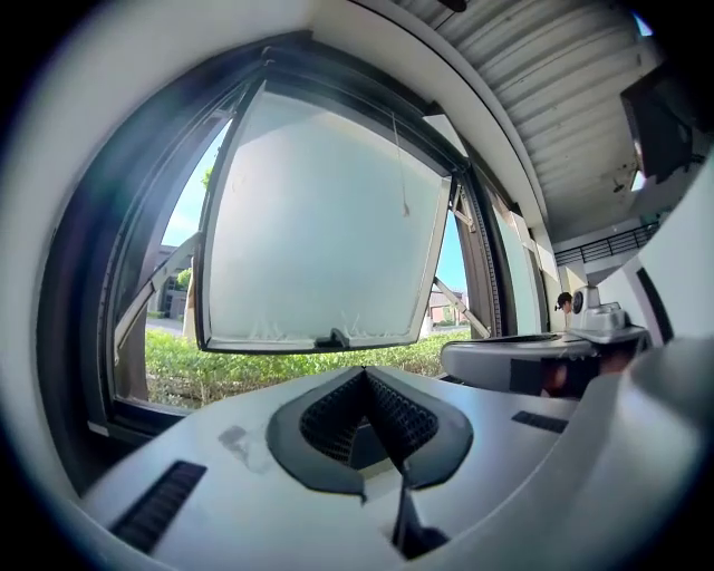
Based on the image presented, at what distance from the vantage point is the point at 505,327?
0.432 meters

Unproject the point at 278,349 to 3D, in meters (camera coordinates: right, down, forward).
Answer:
(-0.244, 0.196, 0.453)

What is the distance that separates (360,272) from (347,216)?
0.624 feet

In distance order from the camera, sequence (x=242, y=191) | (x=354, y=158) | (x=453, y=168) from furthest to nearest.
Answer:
(x=453, y=168), (x=354, y=158), (x=242, y=191)

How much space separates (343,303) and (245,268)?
1.043 feet

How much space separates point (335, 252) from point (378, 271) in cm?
17.9

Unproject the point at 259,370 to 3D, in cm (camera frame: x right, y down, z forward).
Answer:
(-58.6, 50.5, 82.7)

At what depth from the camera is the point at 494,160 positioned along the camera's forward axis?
3.616 ft

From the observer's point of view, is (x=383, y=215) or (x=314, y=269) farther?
(x=383, y=215)

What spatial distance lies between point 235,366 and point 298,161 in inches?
39.40

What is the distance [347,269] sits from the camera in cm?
54.8

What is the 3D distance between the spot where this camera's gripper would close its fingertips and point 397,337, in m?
0.639

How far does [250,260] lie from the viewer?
405mm

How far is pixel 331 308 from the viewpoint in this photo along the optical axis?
0.548 meters

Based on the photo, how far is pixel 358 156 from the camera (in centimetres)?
47.8

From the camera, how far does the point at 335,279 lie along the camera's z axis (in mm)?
535

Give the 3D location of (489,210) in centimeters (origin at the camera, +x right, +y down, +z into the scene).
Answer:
(48.7, -28.0, 51.6)

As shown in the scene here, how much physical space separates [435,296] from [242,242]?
710mm

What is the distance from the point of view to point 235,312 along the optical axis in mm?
407

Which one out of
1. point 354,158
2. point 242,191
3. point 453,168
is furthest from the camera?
point 453,168

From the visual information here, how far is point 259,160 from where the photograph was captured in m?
0.355

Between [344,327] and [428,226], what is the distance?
1.790ft

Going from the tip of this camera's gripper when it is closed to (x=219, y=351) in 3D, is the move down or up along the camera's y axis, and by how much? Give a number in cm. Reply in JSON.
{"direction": "down", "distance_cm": 13.2}

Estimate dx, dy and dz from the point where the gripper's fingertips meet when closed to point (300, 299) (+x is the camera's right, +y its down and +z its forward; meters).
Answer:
(-0.190, -0.006, 0.383)

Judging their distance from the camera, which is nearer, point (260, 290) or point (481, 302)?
point (260, 290)

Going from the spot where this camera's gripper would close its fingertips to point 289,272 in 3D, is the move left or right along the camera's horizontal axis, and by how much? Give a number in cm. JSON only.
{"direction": "left", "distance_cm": 21.3}
